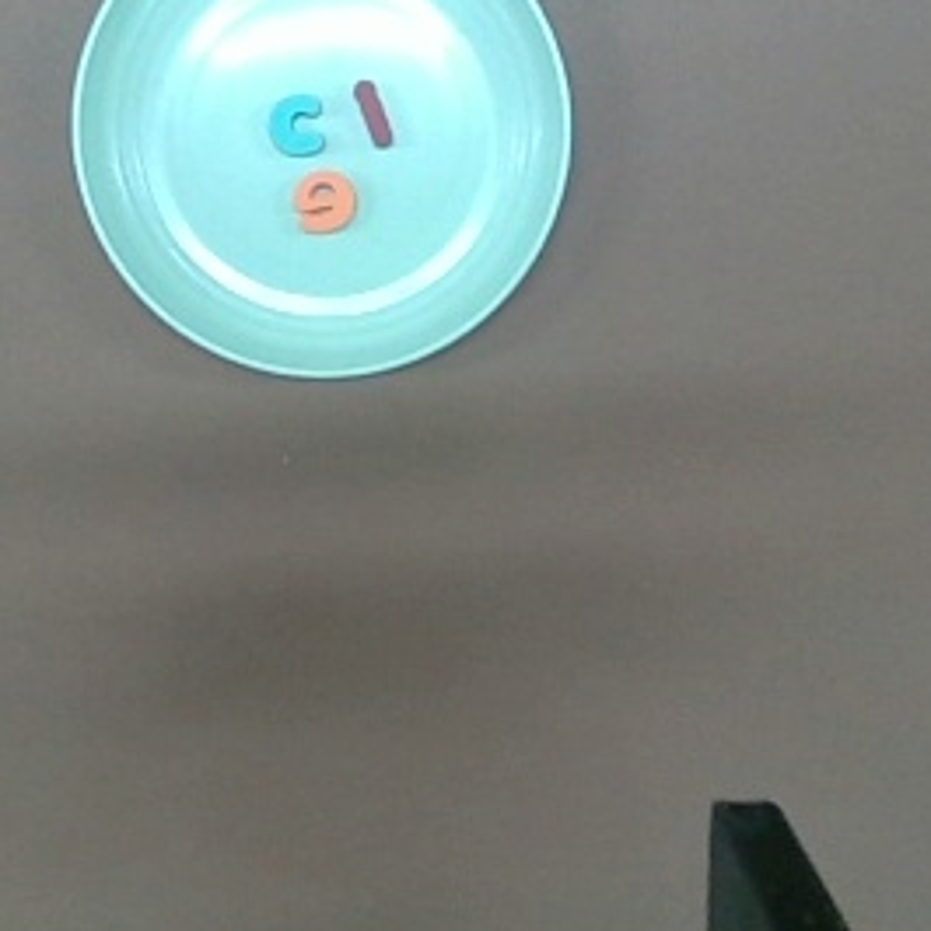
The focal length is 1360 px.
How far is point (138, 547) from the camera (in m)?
0.58
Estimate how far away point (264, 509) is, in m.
0.58
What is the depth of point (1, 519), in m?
0.58
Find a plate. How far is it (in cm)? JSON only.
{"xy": [323, 131], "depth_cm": 55.3}
